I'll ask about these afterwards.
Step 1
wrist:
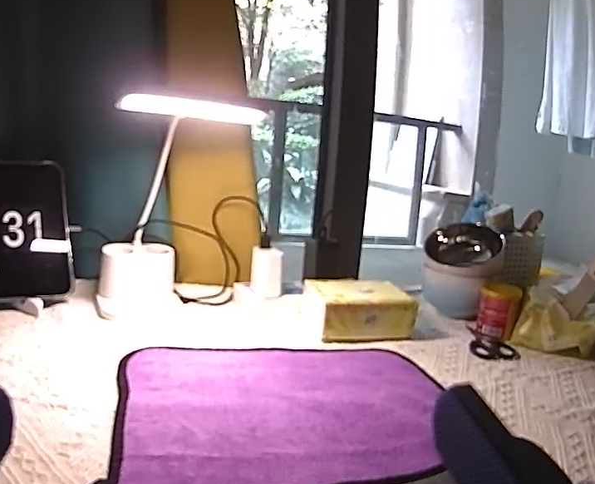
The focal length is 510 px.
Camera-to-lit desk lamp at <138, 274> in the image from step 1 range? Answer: ~23.4 inches
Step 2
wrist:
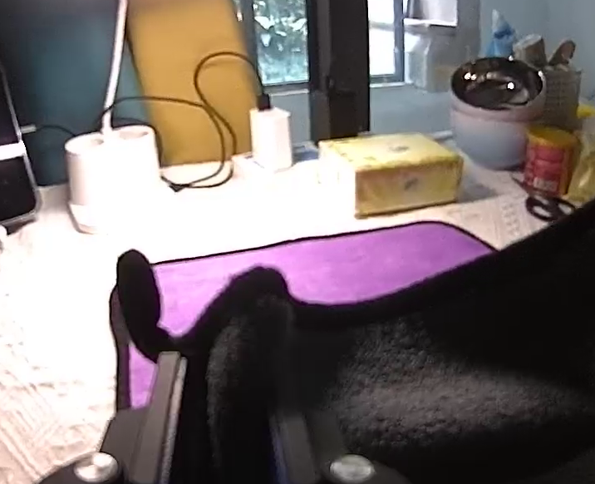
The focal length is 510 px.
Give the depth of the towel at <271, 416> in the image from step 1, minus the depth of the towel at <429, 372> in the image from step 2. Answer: 9.7 inches
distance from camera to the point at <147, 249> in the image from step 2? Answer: ~16.2 inches
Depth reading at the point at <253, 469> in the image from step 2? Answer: ~4.0 inches
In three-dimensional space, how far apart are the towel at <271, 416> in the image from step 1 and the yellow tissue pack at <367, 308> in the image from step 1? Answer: ~8.7 inches
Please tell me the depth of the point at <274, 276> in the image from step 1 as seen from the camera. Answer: ~25.1 inches
